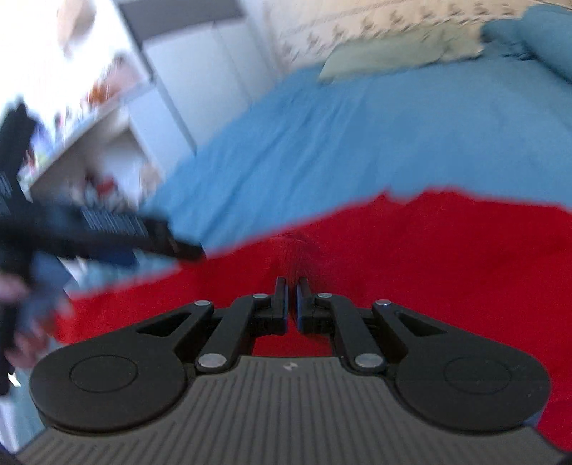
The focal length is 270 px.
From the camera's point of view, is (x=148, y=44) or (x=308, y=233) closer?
(x=308, y=233)

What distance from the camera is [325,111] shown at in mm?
617

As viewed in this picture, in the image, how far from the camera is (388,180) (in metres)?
0.306

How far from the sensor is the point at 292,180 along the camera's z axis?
39.6 centimetres

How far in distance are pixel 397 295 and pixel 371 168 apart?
8.18 inches

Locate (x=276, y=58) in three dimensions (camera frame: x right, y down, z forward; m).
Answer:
(-0.081, -0.969, 1.293)

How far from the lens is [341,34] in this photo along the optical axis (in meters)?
1.029

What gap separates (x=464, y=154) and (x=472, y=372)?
12.94 inches

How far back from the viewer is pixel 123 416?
0.034m

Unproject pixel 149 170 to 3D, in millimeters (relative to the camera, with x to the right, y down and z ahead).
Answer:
(-511, -205, 849)

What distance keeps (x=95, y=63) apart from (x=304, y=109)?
0.829 meters

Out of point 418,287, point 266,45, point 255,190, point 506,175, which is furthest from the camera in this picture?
point 266,45

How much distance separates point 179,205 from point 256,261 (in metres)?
0.316

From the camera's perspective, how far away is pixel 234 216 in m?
0.375

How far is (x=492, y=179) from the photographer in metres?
0.231

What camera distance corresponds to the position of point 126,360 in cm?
5.0

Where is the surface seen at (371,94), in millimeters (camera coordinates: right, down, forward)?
(214, -352, 616)

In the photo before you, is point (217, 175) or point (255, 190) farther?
point (217, 175)

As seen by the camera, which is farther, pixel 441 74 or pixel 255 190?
pixel 441 74

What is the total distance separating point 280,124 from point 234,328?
0.652 metres

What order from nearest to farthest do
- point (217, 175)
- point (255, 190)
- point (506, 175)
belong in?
point (506, 175) → point (255, 190) → point (217, 175)

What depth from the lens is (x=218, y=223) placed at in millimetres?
376

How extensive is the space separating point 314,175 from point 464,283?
0.866 feet
